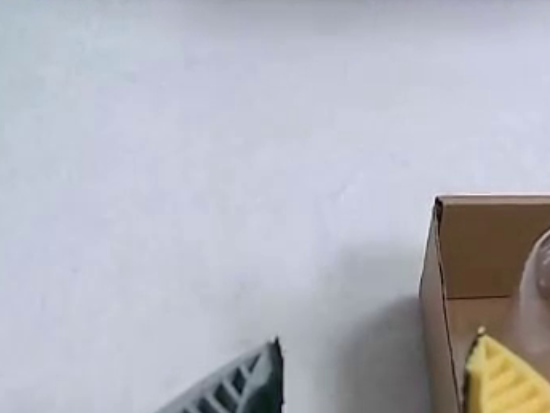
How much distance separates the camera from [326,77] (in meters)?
0.39

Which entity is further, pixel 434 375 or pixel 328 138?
pixel 328 138

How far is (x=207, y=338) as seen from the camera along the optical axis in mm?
277

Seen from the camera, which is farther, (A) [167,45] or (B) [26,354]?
(A) [167,45]

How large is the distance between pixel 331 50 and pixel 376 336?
0.634 ft

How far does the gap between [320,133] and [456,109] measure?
7.3 cm

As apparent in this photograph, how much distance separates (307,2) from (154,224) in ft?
0.64

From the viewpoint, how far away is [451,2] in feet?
1.44

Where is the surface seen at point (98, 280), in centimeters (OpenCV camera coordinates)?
(-7.1, 3.0, 30.1)

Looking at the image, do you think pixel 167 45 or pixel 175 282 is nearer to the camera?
pixel 175 282

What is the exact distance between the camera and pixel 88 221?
32.4 cm

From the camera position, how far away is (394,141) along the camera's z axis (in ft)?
1.15

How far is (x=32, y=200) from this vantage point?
33.6cm

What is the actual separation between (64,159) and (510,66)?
0.24 meters

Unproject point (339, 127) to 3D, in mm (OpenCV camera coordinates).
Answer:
(33, -40, 361)

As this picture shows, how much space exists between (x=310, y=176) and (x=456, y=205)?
3.81 inches

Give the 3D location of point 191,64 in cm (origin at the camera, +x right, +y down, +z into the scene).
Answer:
(-4.6, -7.8, 40.4)

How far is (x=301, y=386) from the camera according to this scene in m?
0.26

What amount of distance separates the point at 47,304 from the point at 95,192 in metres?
0.06

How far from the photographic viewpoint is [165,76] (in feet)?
1.31

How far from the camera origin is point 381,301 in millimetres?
285
